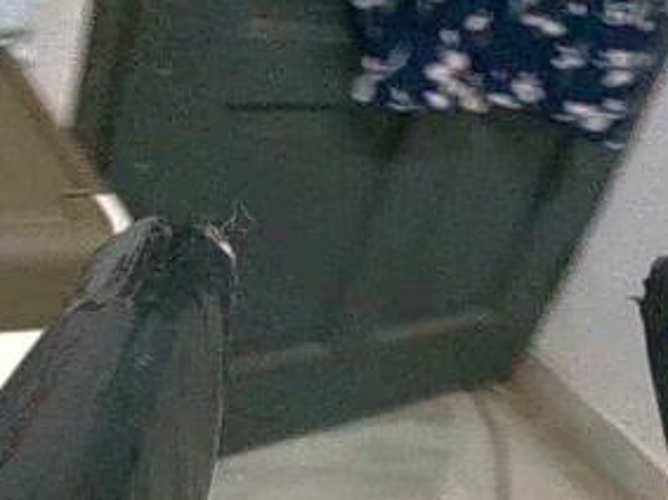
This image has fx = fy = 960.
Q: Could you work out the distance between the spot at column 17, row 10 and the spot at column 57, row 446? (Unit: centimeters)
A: That's roughly 34.9 centimeters.
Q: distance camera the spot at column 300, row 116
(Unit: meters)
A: About 0.963 meters.
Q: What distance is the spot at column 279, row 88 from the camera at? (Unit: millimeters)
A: 928 millimeters, roughly.
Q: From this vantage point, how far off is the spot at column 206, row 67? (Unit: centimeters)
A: 86.9 centimeters from the camera.
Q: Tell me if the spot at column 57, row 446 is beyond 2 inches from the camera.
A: Yes.
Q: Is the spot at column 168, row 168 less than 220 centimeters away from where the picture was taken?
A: Yes.
